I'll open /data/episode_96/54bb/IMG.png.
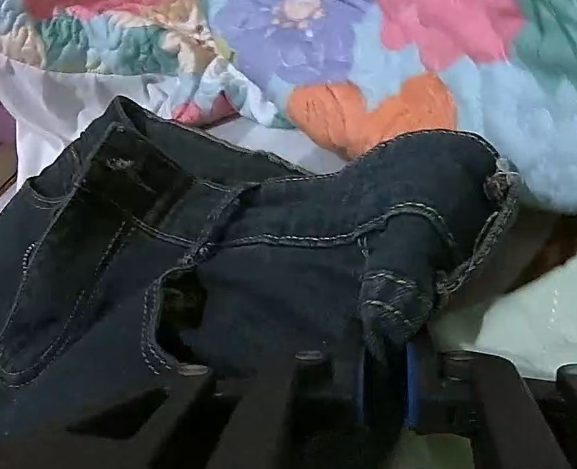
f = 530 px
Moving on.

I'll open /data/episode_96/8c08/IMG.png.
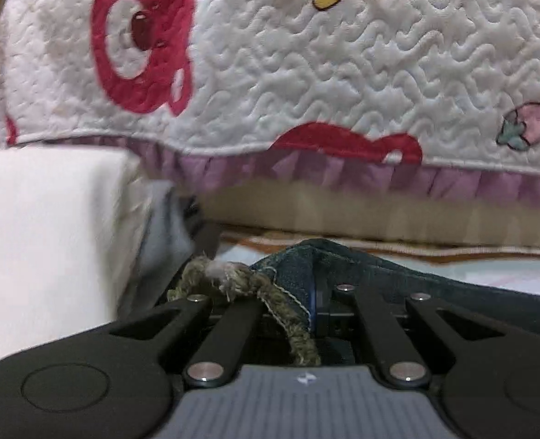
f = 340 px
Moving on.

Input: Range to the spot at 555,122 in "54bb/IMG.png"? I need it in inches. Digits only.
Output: 6.4
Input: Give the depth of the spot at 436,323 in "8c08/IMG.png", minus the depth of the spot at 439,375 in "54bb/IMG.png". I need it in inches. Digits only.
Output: -0.9
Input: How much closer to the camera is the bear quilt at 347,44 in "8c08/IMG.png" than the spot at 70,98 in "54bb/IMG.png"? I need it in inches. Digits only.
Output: 6.0
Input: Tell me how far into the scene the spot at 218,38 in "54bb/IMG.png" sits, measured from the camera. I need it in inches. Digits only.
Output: 14.6
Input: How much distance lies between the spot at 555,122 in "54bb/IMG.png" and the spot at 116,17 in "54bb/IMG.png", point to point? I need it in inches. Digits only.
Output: 16.6
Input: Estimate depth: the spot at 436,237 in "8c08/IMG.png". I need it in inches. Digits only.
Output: 17.9
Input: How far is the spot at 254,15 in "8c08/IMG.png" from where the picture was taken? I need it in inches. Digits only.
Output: 13.3
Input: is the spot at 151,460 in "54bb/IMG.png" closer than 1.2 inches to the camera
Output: No
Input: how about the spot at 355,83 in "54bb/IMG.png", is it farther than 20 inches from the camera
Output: No
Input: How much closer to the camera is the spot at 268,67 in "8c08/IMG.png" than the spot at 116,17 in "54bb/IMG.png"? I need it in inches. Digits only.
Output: 3.3
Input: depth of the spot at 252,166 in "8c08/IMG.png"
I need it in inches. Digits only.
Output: 17.0
